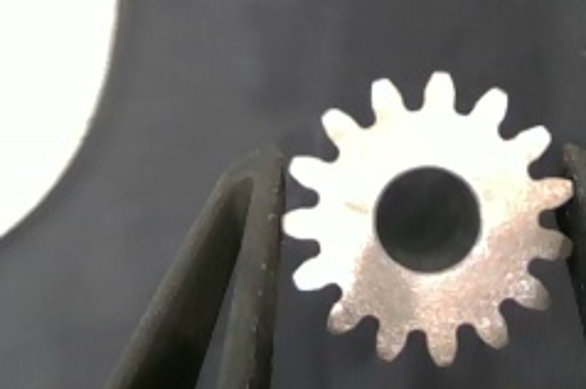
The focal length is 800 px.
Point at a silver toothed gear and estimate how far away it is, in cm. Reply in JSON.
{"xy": [441, 301], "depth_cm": 11.2}
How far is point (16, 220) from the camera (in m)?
0.175
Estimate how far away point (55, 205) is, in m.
0.173
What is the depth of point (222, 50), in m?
0.162
